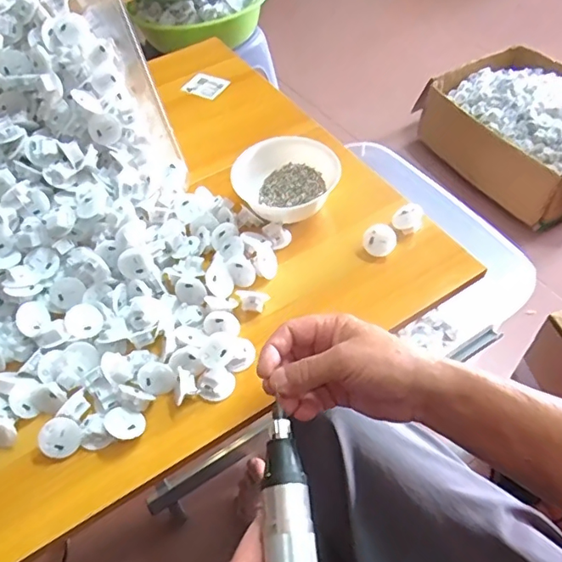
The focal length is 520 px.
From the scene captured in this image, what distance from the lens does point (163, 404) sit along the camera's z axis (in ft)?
1.522

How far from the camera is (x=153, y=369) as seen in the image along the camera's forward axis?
462 mm

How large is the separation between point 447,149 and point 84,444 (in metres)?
1.045

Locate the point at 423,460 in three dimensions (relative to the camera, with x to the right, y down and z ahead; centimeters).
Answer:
(12.4, 15.7, 45.9)

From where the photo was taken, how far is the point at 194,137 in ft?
2.393

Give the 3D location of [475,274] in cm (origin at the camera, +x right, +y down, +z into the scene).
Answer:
(19.7, -0.6, 53.1)

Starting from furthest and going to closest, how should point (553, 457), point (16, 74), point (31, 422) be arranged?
point (16, 74) → point (31, 422) → point (553, 457)

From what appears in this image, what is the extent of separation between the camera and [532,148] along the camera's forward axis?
109.0 cm

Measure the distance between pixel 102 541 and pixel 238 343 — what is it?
56.7 cm

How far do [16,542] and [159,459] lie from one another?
0.387 ft

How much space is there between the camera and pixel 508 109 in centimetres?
112.5

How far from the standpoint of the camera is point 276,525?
1.086ft

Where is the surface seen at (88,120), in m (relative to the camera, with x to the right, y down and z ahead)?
(-0.197, -0.165, 0.538)

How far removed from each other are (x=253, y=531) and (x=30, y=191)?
385 millimetres

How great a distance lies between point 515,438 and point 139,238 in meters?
0.374

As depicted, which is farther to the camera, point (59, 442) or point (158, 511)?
point (158, 511)

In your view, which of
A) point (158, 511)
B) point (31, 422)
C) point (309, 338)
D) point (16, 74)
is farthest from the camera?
point (158, 511)

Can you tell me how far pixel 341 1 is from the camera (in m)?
1.892

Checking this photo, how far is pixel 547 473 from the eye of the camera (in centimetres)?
35.7

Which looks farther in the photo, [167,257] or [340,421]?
[167,257]

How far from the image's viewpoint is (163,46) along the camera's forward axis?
1.109 m

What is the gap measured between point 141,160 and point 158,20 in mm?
611

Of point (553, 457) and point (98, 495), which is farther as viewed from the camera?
point (98, 495)
